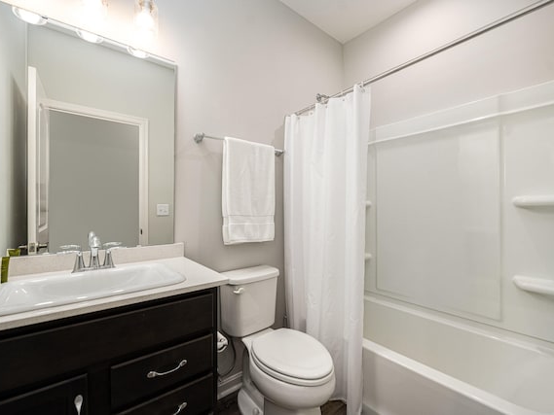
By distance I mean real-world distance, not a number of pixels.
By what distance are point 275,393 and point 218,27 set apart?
6.79 ft

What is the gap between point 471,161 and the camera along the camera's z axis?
5.10ft

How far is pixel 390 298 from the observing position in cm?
194

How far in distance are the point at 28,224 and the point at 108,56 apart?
0.87m

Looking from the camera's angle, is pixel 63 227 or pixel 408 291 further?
pixel 408 291

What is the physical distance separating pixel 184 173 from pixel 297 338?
3.77ft

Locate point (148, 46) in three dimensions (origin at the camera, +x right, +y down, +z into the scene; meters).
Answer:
(-0.69, -0.87, 1.37)

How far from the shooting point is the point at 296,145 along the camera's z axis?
1776 mm

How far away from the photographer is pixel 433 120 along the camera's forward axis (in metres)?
1.72

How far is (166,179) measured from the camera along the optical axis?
4.63ft

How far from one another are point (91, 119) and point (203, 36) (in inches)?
32.5

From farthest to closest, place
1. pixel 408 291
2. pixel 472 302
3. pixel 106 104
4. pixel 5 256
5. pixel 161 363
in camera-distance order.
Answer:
pixel 408 291 > pixel 472 302 > pixel 106 104 > pixel 5 256 > pixel 161 363

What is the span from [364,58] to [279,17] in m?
0.81

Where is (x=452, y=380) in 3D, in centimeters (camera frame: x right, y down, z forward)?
(78, 77, 109)

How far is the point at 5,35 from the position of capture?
106cm

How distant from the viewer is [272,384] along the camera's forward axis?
1132 mm

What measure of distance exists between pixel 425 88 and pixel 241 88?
1.32m

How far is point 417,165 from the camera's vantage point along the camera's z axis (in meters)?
1.81

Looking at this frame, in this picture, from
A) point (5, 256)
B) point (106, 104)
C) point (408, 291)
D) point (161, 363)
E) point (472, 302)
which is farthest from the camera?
point (408, 291)

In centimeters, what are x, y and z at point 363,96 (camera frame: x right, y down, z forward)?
(49, -62, 139)

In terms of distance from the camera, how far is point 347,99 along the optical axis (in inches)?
56.8

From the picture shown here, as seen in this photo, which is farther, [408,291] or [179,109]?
[408,291]

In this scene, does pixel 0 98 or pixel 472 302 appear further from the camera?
pixel 472 302
